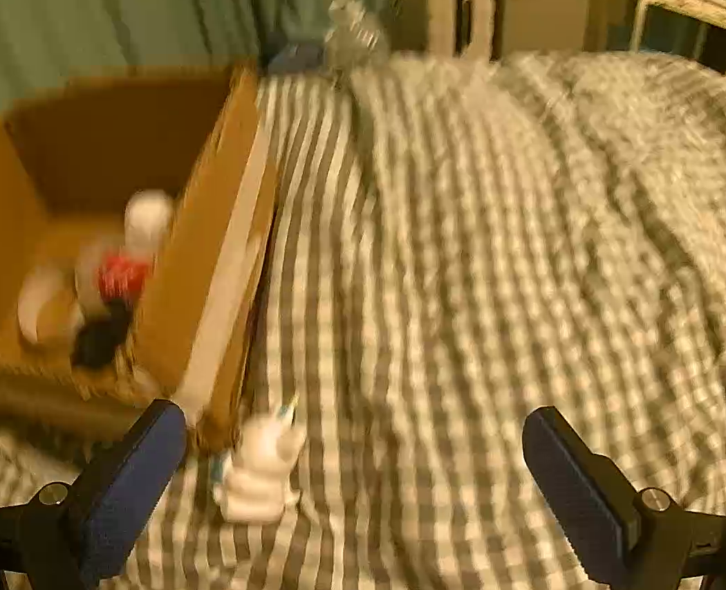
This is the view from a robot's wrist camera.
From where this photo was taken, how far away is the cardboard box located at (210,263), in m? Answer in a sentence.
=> From where the picture was taken, the cardboard box located at (210,263) is about 0.214 m away.
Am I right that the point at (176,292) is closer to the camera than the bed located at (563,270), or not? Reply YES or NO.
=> YES
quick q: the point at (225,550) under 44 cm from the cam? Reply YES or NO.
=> YES
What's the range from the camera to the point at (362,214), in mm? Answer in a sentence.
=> The point at (362,214) sits 326 mm from the camera.
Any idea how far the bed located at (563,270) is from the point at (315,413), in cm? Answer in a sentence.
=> Taking depth into account, the bed located at (563,270) and the point at (315,413) are 20.8 cm apart.
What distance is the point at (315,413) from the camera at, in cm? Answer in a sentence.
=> The estimated depth of the point at (315,413) from the camera is 25.6 cm.
